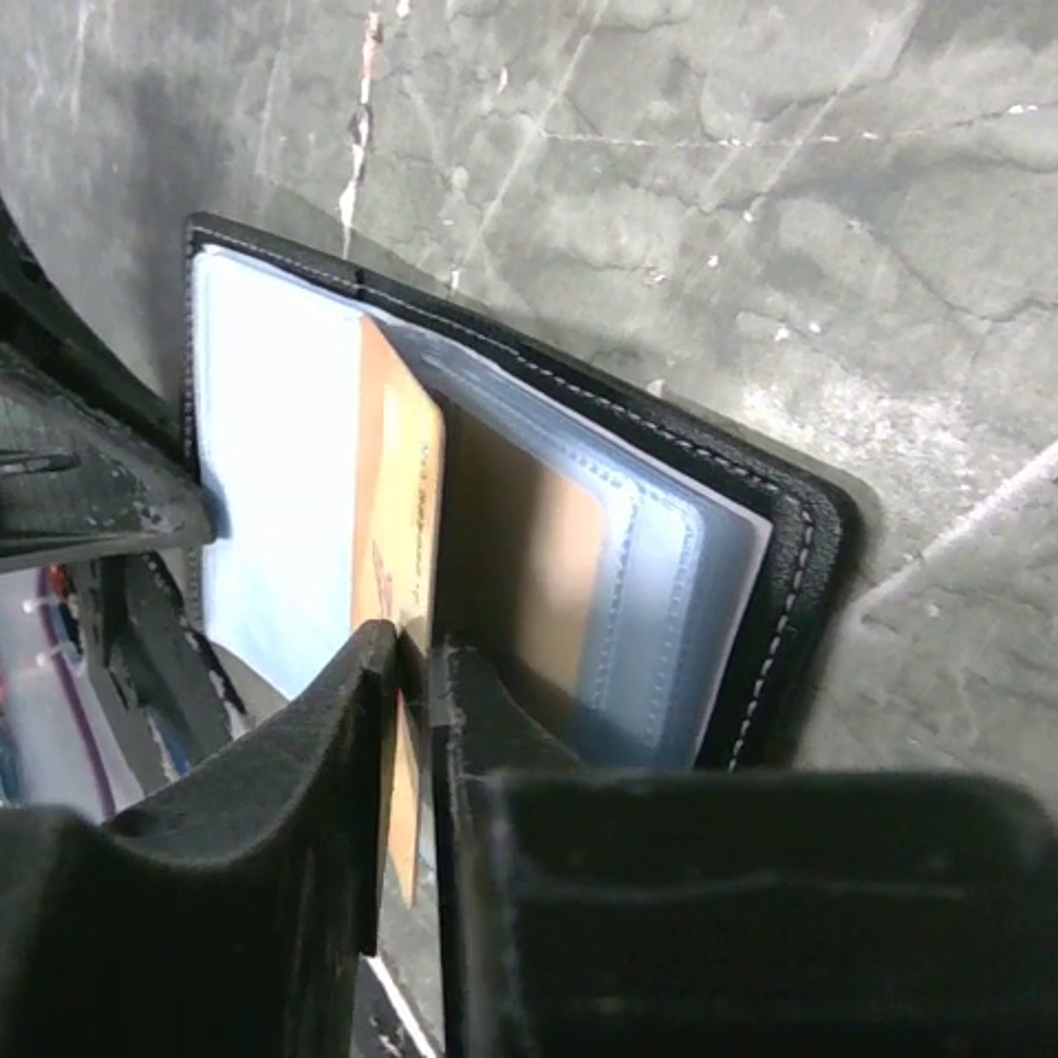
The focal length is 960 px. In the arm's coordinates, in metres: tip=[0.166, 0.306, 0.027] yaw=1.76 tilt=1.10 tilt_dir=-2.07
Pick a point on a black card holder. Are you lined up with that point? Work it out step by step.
Black card holder: at (803, 505)
Where the gripper would land, going straight down: (513, 620)
Offset right in the image ≈ 0.057 m
Offset up in the image ≈ 0.033 m
Image right, in the arm's axes = (cos(yaw), sin(yaw)) = (cos(1.76), sin(1.76)) = (-0.188, 0.982)
Image up, in the arm's axes = (-sin(yaw), cos(yaw)) = (-0.982, -0.188)
Move = offset right × image right + offset up × image up = 0.057 × (-0.188, 0.982) + 0.033 × (-0.982, -0.188) = (-0.043, 0.050) m
Target = tip + move = (0.166, 0.306) + (-0.043, 0.050) = (0.123, 0.356) m
Length of the move = √((-0.043)² + 0.050²) = 0.066 m
Lined up (within 0.02 m)? 0.066 ≥ 0.02, so no
